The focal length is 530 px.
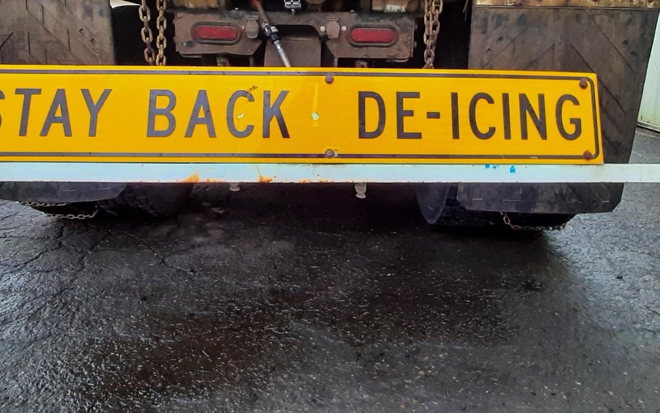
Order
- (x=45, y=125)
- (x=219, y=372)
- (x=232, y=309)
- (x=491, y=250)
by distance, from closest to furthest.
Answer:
(x=45, y=125), (x=219, y=372), (x=232, y=309), (x=491, y=250)

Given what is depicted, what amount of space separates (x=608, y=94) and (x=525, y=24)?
1.31 ft

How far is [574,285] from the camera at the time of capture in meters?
2.34

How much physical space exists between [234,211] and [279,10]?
143 cm

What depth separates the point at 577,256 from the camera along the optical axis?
104 inches

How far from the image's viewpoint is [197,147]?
142 centimetres

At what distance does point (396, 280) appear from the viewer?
2.31 m

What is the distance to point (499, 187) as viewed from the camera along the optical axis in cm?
194

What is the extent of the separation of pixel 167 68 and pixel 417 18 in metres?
0.98

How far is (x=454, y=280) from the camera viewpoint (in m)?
2.32

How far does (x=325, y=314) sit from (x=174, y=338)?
56 cm

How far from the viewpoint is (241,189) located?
140 inches

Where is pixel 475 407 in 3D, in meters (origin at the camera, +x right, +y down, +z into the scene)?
(0.41, 0.57, 1.56)

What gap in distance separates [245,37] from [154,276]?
3.57ft

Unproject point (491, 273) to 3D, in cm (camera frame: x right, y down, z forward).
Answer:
(71, 29, 240)

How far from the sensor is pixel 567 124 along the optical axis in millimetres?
1567

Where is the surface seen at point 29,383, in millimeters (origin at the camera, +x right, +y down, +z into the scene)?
(-911, 535, 1570)

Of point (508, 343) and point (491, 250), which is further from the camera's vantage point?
point (491, 250)

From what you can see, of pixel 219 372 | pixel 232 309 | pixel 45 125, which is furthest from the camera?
pixel 232 309

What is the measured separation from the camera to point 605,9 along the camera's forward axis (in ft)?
5.92

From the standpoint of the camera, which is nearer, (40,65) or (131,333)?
(40,65)

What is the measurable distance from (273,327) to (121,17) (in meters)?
1.32
